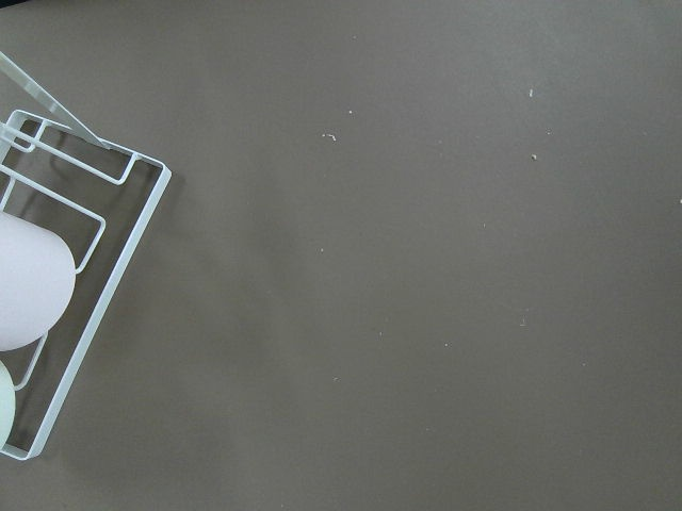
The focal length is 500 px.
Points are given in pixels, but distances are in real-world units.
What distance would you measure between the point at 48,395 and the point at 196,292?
12.6 centimetres

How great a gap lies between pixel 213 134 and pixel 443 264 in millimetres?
208

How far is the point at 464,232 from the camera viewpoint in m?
0.380

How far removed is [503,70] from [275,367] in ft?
0.983

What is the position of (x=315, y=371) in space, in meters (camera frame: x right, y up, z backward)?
(-0.019, -0.082, -0.359)

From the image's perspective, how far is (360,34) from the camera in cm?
41.4

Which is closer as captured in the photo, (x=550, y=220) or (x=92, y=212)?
(x=92, y=212)

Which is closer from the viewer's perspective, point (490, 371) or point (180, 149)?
point (490, 371)

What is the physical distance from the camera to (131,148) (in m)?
0.393

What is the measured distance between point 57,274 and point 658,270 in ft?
1.345

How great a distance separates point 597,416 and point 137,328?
0.338 metres

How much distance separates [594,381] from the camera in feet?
1.173

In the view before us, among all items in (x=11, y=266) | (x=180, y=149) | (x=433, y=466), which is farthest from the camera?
(x=180, y=149)

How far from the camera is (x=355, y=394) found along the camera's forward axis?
356 mm

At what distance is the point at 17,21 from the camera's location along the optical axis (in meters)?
0.416

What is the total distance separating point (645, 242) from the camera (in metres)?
0.378

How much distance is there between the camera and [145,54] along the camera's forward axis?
1.345 ft

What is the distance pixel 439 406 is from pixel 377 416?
45mm

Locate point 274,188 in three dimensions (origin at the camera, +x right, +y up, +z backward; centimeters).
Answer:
(-5.2, 5.4, -38.7)

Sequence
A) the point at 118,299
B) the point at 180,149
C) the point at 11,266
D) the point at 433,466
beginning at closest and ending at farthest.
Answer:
1. the point at 11,266
2. the point at 433,466
3. the point at 118,299
4. the point at 180,149

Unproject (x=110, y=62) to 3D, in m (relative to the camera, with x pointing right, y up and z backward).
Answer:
(-0.191, 0.162, -0.409)

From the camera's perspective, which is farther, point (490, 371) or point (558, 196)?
point (558, 196)

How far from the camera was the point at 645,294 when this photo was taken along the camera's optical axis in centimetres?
37.0
